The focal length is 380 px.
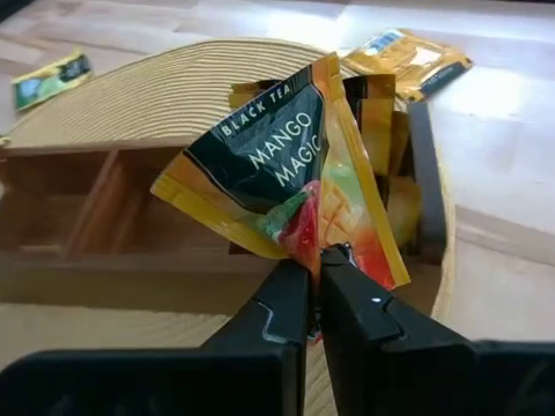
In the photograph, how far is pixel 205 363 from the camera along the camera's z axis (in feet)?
0.116

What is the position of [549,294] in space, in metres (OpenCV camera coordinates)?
(0.126, 0.040, 0.170)

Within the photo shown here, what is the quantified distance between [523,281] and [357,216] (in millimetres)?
118

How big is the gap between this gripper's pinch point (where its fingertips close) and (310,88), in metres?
0.054

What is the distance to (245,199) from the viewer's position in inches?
4.02

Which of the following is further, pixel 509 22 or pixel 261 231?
pixel 509 22

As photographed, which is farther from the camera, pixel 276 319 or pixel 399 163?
pixel 399 163

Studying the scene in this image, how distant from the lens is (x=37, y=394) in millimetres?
37

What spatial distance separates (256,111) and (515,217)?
0.535 ft

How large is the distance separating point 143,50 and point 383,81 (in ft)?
1.013

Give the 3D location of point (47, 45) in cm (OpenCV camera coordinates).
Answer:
(-26.1, -18.5, 42.9)

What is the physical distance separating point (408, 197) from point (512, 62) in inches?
7.80

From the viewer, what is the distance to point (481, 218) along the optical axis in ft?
0.654

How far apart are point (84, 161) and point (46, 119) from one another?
6.11 inches

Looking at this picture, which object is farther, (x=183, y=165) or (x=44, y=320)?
(x=44, y=320)

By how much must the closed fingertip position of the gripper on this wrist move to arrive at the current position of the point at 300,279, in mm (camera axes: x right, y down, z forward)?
(-7, -2, -24)

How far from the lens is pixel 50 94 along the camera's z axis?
35.8 cm

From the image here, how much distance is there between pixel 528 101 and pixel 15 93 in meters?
0.445

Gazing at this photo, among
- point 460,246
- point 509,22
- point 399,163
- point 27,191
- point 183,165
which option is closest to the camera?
point 183,165

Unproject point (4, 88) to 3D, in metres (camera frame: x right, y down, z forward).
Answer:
(-0.282, -0.123, 0.389)

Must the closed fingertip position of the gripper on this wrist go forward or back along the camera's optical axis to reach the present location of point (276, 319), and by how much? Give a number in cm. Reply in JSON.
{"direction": "back", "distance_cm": 4.3}

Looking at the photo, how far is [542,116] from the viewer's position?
0.233 m

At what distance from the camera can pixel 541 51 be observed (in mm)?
266

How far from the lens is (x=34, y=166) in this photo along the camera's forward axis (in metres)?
0.229

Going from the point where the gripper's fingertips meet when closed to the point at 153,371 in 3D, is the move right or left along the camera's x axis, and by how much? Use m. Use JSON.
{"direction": "left", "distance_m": 0.024}

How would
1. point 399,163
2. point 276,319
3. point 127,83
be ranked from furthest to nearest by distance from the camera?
point 127,83 → point 399,163 → point 276,319

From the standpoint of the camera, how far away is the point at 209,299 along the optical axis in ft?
0.600
